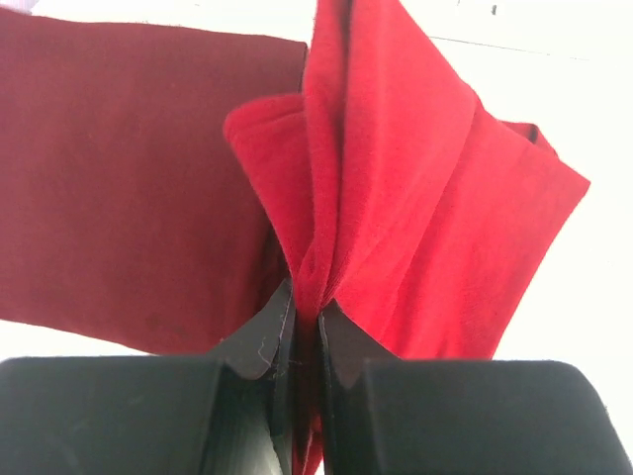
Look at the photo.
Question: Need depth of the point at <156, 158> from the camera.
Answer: Approx. 23.8 cm

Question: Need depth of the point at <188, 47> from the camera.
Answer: Approx. 23.0 cm

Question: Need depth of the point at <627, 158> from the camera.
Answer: Approx. 27.1 cm

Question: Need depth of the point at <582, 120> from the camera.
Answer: Approx. 27.3 cm

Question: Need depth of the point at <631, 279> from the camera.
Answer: Approx. 27.6 cm

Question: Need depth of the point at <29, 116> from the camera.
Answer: Approx. 25.1 cm

